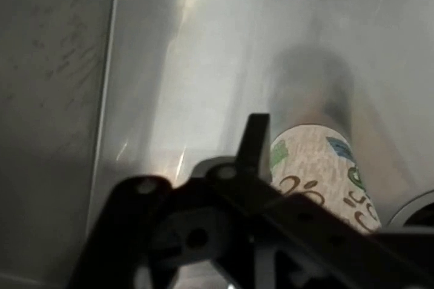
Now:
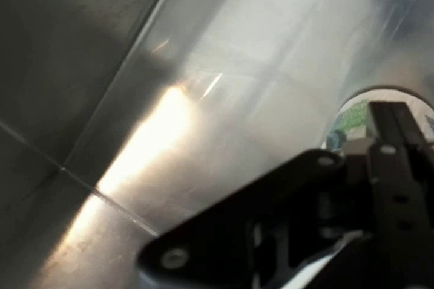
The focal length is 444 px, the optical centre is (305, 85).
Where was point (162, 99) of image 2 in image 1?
hidden
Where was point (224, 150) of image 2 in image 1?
hidden
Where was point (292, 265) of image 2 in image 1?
on the gripper
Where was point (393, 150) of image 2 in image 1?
on the gripper
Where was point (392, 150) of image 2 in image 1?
on the gripper
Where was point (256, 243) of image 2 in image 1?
on the gripper
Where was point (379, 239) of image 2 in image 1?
on the gripper
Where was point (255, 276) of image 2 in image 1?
on the gripper
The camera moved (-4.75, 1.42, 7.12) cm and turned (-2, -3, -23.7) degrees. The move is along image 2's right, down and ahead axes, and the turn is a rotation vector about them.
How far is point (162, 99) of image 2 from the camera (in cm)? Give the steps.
Same point in image 1: hidden, so can't triangulate
Depth: about 27.2 cm
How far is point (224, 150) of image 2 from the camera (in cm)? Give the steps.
Same point in image 1: hidden, so can't triangulate
Depth: about 27.9 cm
